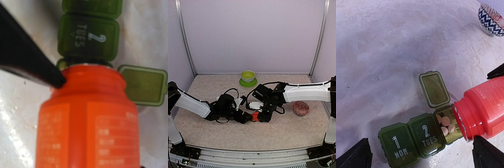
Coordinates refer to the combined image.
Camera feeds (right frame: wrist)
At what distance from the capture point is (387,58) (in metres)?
0.156

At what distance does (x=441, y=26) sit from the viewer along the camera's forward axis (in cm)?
22.7

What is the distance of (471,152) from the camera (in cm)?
14.2

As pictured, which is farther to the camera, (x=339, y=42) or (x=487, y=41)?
(x=487, y=41)

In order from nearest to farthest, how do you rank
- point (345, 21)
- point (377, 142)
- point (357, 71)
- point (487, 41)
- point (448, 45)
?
point (377, 142)
point (357, 71)
point (345, 21)
point (448, 45)
point (487, 41)

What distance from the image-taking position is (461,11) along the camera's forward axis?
0.967 ft

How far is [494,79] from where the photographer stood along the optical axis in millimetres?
100

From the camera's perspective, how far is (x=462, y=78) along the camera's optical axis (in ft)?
0.616

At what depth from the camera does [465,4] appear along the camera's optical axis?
0.339 meters

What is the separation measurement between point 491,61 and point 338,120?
294 mm

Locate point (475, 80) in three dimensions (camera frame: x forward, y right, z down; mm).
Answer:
(197, 94, -5)

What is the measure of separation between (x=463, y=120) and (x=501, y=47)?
325 mm

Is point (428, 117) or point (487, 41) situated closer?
point (428, 117)

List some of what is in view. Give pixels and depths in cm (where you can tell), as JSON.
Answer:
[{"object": "patterned bowl", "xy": [493, 19]}, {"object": "table", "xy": [377, 52], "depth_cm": 15.5}, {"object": "red bottle", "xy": [493, 105], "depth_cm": 8.2}, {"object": "pill box", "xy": [412, 140], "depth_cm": 10.4}]

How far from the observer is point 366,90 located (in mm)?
131

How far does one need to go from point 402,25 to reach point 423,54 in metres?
0.066

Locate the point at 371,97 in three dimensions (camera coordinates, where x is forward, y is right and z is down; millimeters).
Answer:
(130, -54, 15)
